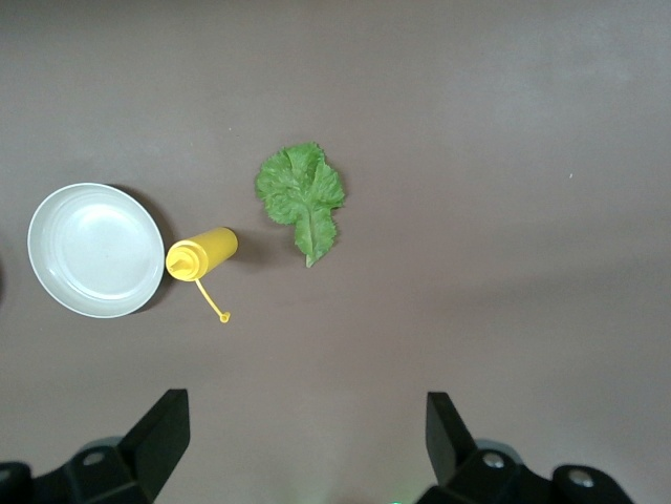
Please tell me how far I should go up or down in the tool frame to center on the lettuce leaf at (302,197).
The up/down move of the end effector in its own frame that lines it up with the lettuce leaf at (302,197) is 9.0 centimeters up.
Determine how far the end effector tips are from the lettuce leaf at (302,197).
The fingertips are 43.3 centimeters from the lettuce leaf at (302,197).
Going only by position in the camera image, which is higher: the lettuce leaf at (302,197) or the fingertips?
The lettuce leaf at (302,197) is higher in the camera image.
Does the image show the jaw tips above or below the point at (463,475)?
The jaw tips appear above the point at (463,475) in the image.
